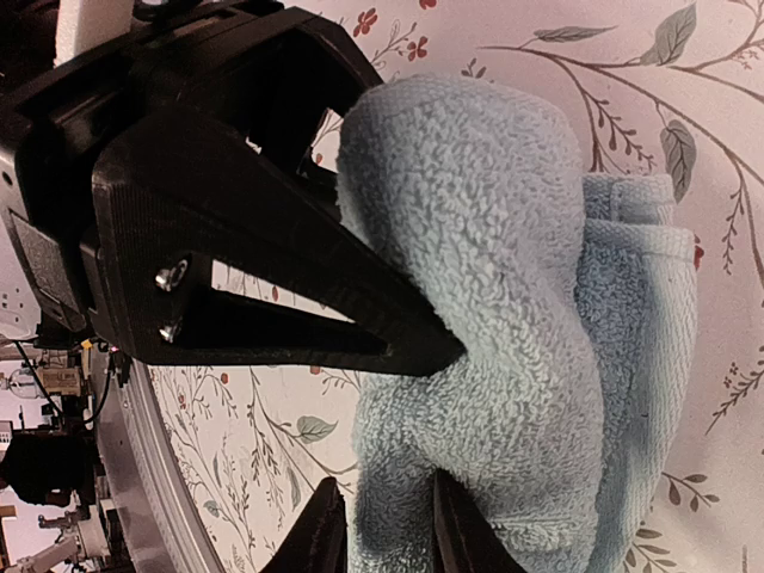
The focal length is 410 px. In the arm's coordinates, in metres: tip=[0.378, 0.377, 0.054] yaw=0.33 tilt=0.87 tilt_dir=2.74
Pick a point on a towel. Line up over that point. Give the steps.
Towel: at (564, 285)
Spot straight below the gripper: (389, 492)
Gap right in the image ~ 0.040 m
Gap up in the image ~ 0.050 m
Image right, in the arm's axes = (cos(yaw), sin(yaw)) = (cos(0.33), sin(0.33)) = (0.946, 0.324)
Image up, in the arm's axes = (-sin(yaw), cos(yaw)) = (-0.324, 0.946)
Move = gap right * image right + gap up * image up = 0.040 * (0.946, 0.324) + 0.050 * (-0.324, 0.946) = (0.022, 0.060) m
Target = tip + move = (0.378, 0.377) + (0.022, 0.060) = (0.400, 0.437) m
Distance to move = sqrt(0.022**2 + 0.060**2) = 0.064 m
Lined up before moving (within 0.02 m)? 0.064 >= 0.02, so no
